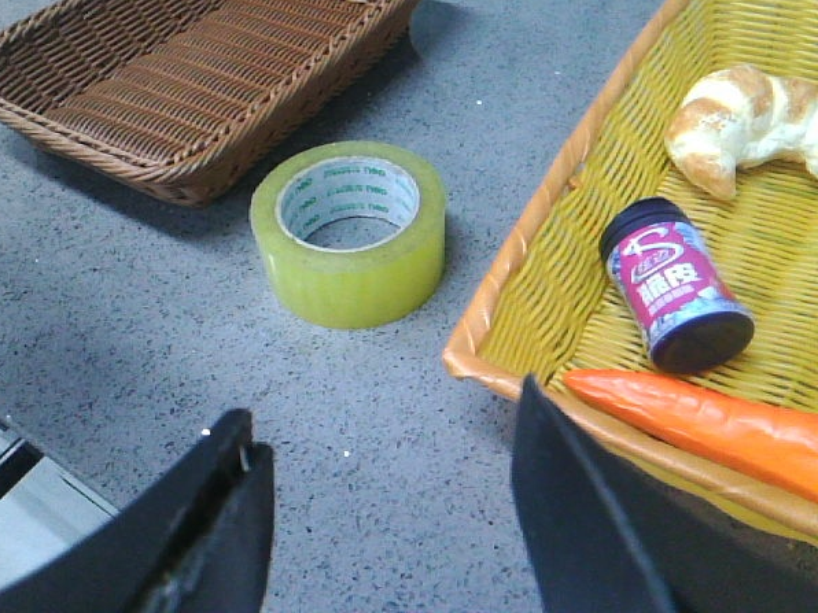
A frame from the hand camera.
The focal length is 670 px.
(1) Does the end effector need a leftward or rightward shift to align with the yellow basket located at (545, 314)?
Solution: That's right.
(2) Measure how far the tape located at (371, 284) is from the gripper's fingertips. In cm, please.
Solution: The gap is 24.1 centimetres.
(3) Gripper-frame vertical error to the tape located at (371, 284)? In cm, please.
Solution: For the arm to point straight at the tape located at (371, 284), its up/down shift in the gripper's own frame is 6.2 centimetres down.
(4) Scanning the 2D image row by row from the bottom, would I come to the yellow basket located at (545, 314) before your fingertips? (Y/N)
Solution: N.
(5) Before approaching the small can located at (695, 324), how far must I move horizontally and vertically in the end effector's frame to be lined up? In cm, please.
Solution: The alignment correction needed for the small can located at (695, 324) in gripper coordinates is 13.8 centimetres right and 5.9 centimetres down.
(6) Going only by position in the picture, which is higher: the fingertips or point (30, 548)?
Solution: The fingertips are higher in the picture.
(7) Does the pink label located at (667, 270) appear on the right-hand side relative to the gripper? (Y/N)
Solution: Y
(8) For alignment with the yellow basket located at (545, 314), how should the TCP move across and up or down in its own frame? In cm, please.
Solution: It's 7.9 centimetres right and 6.7 centimetres down.
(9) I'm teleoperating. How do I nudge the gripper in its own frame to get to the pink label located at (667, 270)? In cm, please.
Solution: The gripper should go 13.5 centimetres right, 4.4 centimetres down and 20.5 centimetres forward.
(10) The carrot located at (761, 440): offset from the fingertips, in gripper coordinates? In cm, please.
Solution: In the tool frame, the offset from the fingertips to the carrot located at (761, 440) is 15.2 centimetres right, 9.2 centimetres down and 13.7 centimetres forward.
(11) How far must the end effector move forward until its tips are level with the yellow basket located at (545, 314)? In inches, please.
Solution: Around 8.1 inches to go.
